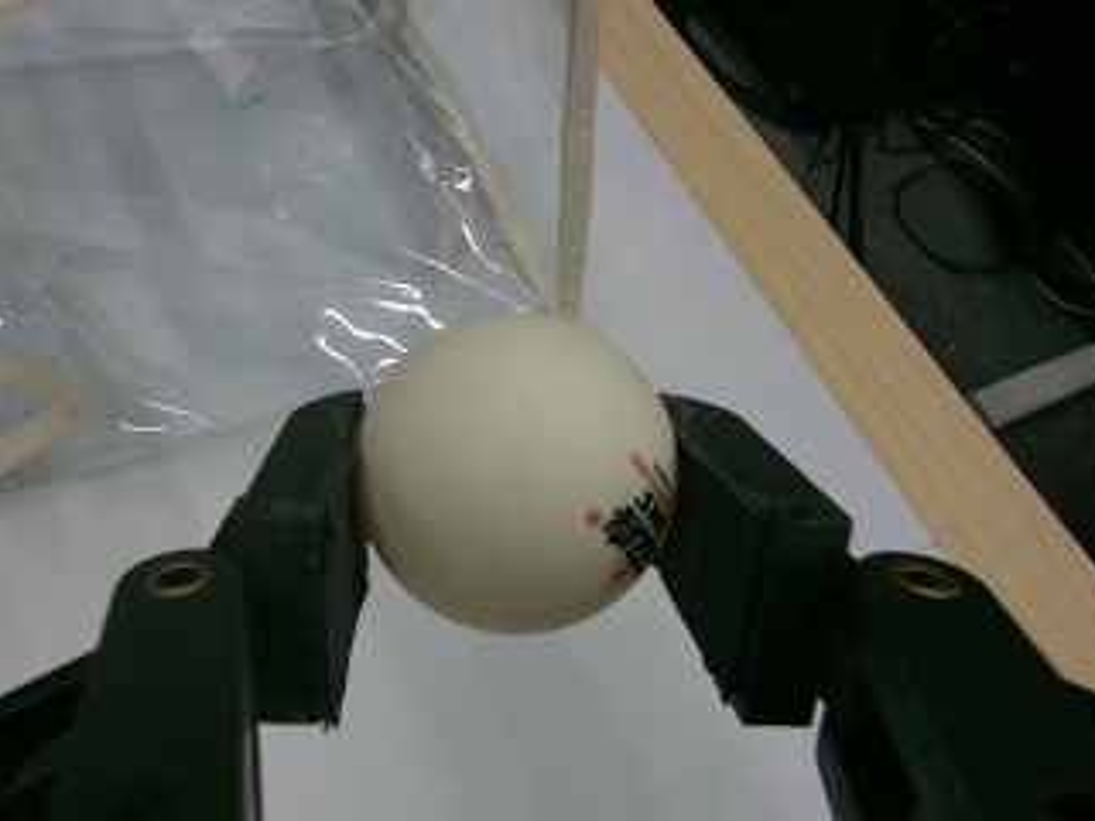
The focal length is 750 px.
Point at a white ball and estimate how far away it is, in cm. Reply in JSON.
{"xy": [514, 473], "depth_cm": 7.7}
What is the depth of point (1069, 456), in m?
1.222
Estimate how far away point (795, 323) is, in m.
0.389
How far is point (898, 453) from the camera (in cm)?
36.4
